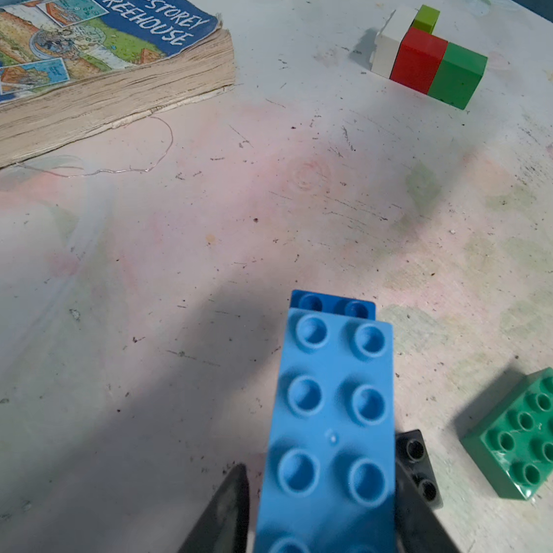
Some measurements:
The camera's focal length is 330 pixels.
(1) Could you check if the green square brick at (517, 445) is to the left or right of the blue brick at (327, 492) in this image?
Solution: Right.
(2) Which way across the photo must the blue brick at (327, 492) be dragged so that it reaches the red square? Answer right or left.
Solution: Right.
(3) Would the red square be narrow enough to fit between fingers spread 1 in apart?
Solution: No.
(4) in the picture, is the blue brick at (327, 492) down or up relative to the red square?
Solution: Down.
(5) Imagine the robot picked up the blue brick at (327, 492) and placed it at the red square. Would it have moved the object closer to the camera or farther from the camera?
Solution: Farther.
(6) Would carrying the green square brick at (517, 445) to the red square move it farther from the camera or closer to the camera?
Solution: Farther.
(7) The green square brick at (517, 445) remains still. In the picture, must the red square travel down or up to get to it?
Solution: Down.
